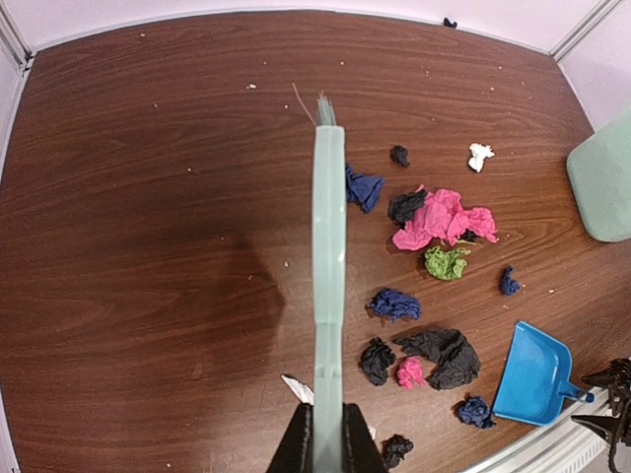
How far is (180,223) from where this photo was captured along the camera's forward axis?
0.328m

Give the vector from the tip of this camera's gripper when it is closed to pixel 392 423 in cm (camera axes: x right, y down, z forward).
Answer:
(7.3, 13.7, 22.3)

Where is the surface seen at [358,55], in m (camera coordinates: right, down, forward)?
(0.052, -0.288, 0.444)

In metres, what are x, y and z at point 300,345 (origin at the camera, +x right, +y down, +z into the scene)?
(-0.024, 0.099, 0.320)

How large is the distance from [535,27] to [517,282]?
2.086ft

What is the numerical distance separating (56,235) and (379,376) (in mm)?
389

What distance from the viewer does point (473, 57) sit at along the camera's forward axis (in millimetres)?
512

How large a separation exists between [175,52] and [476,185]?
1.522ft

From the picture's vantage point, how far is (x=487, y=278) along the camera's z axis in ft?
1.267

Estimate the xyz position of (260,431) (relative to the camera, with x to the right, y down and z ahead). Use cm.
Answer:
(-6.2, 18.2, 28.9)

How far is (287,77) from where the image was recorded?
40.6cm

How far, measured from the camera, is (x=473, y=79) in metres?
0.490

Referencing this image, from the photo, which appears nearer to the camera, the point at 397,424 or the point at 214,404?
the point at 214,404

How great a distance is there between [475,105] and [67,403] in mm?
686

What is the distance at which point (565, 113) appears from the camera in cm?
54.3

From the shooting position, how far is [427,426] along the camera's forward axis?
12.65 inches

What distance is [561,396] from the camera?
0.343 meters

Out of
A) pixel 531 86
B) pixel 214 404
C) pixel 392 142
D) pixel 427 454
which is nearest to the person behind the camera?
pixel 214 404

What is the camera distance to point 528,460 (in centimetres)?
33.0

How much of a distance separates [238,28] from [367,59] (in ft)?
0.666

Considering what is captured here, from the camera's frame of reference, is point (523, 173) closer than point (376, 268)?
No

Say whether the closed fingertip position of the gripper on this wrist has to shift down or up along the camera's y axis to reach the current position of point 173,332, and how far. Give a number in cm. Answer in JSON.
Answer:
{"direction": "down", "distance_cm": 3.2}

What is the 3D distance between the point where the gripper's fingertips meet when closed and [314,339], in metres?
0.237

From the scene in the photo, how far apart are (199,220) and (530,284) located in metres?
0.433

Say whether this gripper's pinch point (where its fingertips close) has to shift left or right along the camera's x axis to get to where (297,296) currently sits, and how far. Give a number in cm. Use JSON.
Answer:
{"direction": "left", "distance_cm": 2.8}

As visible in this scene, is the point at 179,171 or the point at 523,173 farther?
the point at 523,173

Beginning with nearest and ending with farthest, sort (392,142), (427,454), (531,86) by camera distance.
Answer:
1. (427,454)
2. (392,142)
3. (531,86)
